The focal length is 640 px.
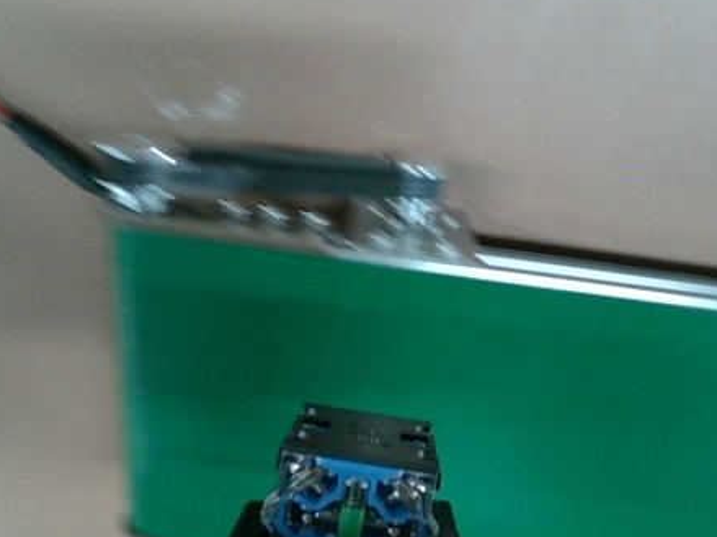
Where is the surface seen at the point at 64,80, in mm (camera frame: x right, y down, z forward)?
(-124, -79, 276)

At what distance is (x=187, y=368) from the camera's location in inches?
9.86

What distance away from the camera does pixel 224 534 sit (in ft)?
0.92

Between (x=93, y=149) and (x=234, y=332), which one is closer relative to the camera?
(x=234, y=332)

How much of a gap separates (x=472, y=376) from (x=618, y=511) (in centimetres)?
9.8

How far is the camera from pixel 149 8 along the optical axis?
0.26 metres

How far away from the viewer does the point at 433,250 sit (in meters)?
0.23

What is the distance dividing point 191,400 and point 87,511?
0.18 meters

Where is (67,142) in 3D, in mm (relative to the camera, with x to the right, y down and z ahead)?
(-128, -55, 287)

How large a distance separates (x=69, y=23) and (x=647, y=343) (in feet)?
0.87

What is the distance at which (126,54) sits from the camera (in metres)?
0.27

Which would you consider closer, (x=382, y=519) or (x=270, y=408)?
(x=382, y=519)

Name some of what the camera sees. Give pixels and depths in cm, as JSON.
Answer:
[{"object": "button", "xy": [355, 526], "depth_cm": 12.7}]

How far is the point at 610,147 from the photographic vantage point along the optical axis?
10.97 inches

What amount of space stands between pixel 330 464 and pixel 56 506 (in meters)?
0.32

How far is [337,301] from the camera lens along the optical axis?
235 mm

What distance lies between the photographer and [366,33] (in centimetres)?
26.4

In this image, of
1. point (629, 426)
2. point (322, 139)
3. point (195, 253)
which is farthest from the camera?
point (322, 139)
